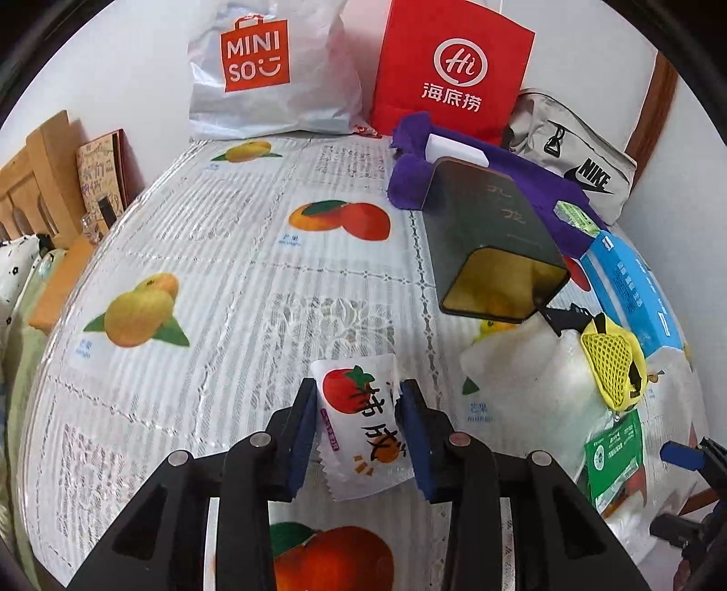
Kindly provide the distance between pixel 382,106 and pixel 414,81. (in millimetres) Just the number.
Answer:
66
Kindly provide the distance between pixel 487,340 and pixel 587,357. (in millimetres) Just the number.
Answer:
70
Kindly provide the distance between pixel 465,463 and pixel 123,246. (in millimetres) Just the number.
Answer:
278
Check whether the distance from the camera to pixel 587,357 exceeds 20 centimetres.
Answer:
no
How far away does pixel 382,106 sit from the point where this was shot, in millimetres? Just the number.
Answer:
338
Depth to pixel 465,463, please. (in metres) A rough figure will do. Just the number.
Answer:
0.07
